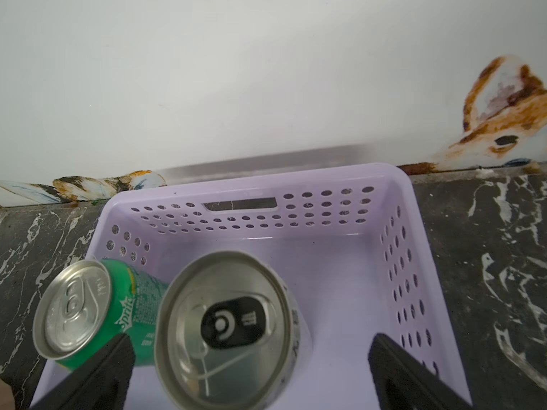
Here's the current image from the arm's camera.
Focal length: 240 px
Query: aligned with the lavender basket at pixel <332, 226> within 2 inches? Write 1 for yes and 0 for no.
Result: 0
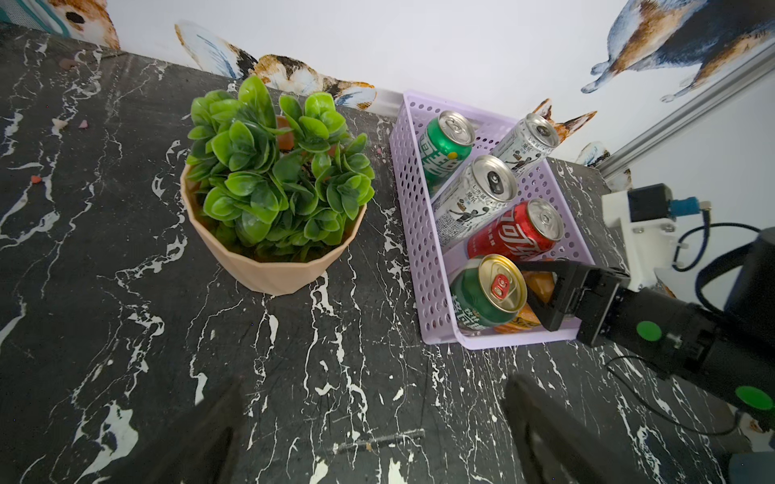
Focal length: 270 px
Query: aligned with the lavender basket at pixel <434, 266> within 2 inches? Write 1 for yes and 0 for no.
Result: 0
